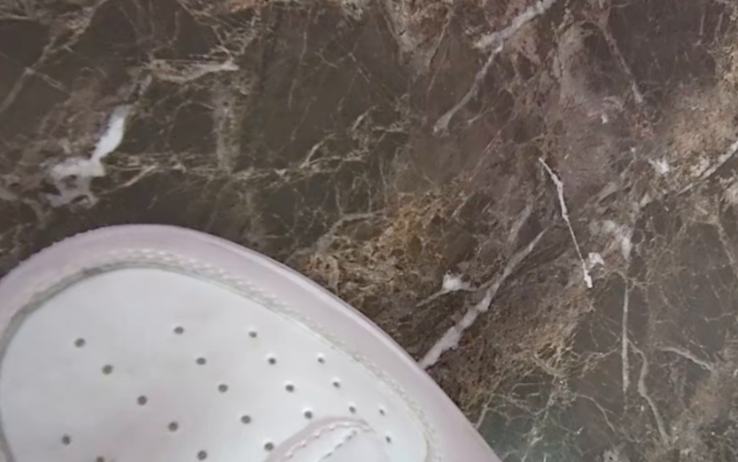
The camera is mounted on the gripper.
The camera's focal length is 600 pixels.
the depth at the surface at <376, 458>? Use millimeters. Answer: roughly 138 mm
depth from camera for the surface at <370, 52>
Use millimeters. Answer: roughly 223 mm
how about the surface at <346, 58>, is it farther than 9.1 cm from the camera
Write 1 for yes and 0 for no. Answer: 1
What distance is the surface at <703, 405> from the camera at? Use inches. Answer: roughly 10 in
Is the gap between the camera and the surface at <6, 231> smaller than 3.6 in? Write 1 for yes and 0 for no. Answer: 0
